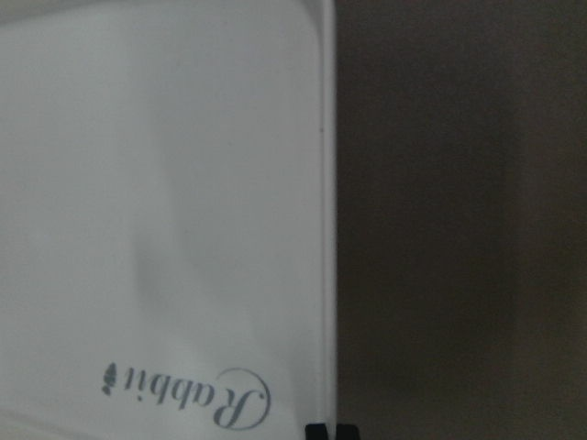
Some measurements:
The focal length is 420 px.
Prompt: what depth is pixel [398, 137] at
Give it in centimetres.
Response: 18 cm.

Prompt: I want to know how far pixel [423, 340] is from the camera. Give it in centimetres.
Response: 19 cm.

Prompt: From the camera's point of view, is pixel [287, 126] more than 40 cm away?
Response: No.

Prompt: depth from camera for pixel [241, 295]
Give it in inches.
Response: 8 in.

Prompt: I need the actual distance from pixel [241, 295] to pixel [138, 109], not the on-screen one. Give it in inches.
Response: 4 in.

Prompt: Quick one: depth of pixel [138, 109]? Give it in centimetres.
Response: 20 cm.

